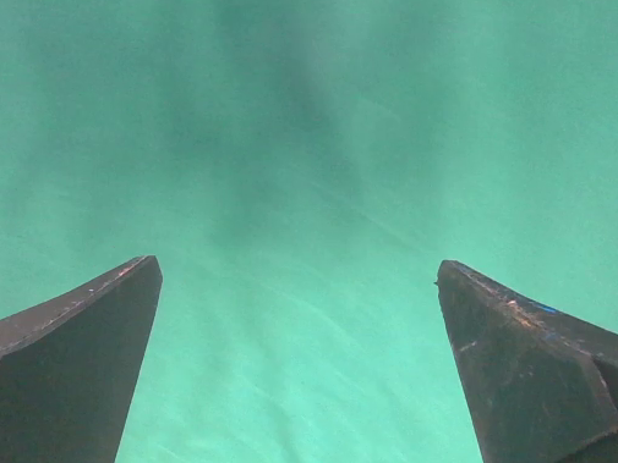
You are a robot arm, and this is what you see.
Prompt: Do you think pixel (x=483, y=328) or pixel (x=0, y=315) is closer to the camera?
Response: pixel (x=483, y=328)

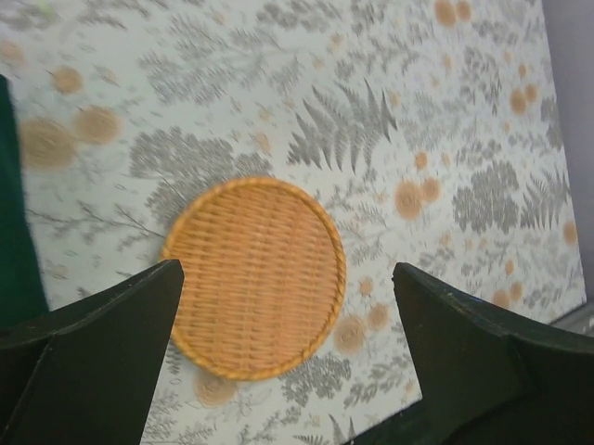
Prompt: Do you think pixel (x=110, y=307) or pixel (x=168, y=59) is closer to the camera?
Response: pixel (x=110, y=307)

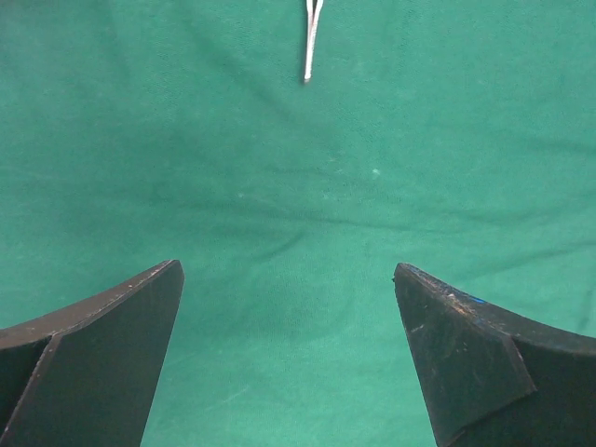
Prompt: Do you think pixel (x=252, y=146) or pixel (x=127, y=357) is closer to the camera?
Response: pixel (x=127, y=357)

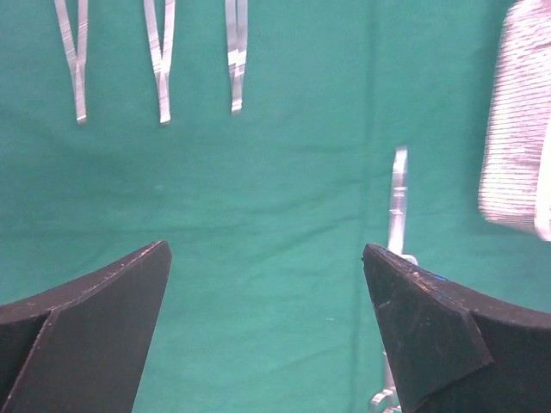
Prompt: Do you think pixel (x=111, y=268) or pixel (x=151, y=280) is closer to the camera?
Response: pixel (x=111, y=268)

